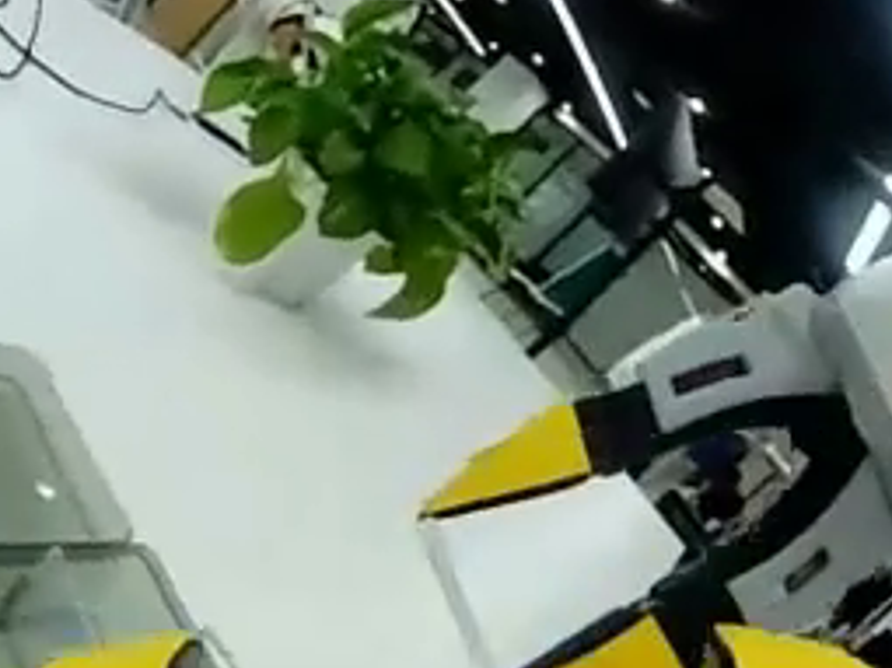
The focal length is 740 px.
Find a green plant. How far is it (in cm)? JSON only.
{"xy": [407, 162], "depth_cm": 66.6}
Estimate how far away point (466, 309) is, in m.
1.75
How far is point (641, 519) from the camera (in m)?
1.44
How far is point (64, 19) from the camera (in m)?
0.85
